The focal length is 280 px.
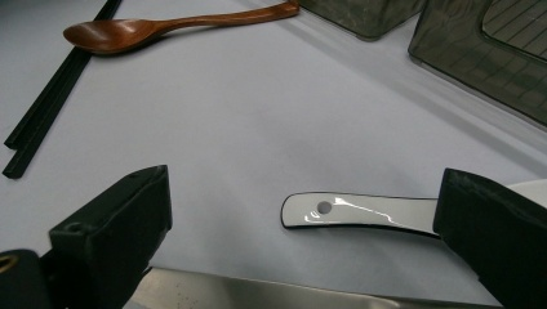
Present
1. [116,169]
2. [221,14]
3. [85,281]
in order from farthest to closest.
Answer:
1. [221,14]
2. [116,169]
3. [85,281]

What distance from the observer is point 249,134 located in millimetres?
160

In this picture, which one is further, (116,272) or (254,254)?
(254,254)

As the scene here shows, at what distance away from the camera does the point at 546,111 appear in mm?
142

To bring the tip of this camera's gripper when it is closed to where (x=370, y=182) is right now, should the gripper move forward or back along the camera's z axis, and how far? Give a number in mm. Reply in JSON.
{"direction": "forward", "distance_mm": 23}

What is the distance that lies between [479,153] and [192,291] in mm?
149

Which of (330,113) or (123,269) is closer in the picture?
(123,269)

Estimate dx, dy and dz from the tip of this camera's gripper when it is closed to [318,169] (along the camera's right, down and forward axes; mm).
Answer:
(14, 1, 30)

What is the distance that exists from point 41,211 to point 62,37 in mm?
184

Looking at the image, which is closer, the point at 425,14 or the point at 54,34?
the point at 425,14

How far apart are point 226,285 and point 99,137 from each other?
0.404 feet

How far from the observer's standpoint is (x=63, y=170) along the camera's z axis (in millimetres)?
157

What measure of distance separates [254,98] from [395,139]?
0.087m

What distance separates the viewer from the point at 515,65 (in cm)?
14.1

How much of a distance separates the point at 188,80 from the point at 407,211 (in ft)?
0.516

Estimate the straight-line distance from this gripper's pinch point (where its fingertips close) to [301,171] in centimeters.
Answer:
3.1

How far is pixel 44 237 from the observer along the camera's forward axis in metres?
0.133

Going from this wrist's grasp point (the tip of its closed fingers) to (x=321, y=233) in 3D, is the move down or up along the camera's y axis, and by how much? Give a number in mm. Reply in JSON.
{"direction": "down", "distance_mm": 28}

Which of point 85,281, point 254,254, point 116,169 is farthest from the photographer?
point 116,169

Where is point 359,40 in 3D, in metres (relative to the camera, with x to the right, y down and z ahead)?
(0.063, -0.083, 0.204)

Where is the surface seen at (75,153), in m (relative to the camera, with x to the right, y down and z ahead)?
(-0.116, 0.000, 0.164)

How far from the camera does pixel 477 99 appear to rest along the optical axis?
162 millimetres

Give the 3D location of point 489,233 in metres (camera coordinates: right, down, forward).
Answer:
(0.050, 0.018, 0.064)

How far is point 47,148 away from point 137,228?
5.79 inches

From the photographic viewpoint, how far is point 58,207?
0.143 meters

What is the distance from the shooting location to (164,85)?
194 mm

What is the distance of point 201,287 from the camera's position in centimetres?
10.9
